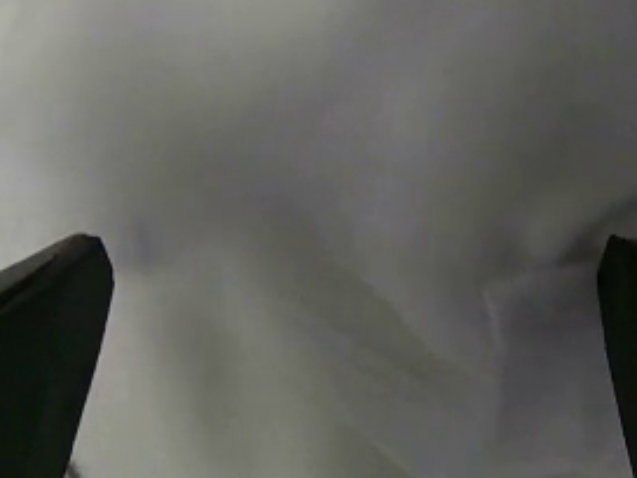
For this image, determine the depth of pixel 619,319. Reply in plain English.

Along the camera's viewing axis, pixel 619,319 is 137 mm out.

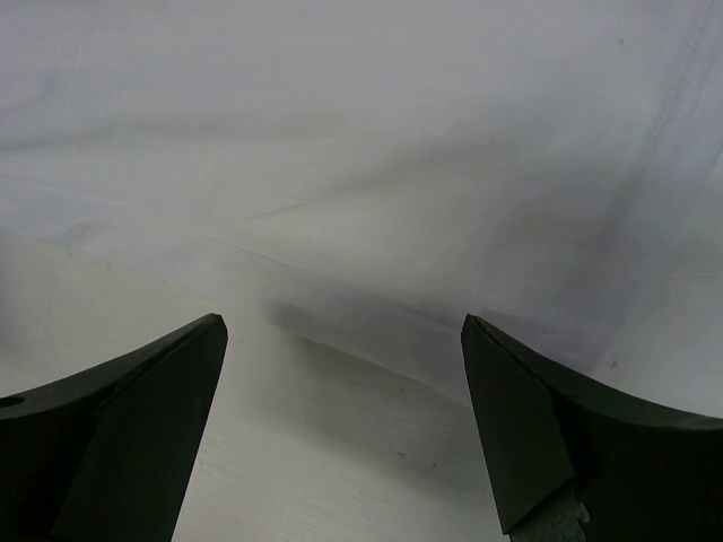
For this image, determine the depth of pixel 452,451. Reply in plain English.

Along the camera's viewing axis, pixel 452,451 is 178 mm out.

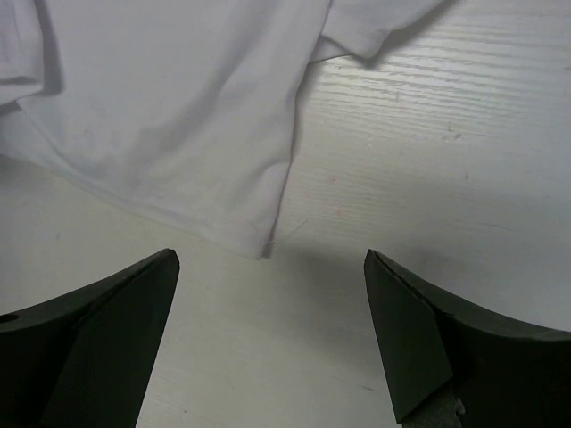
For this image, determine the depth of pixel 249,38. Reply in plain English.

Along the camera's viewing axis, pixel 249,38 is 221 mm out.

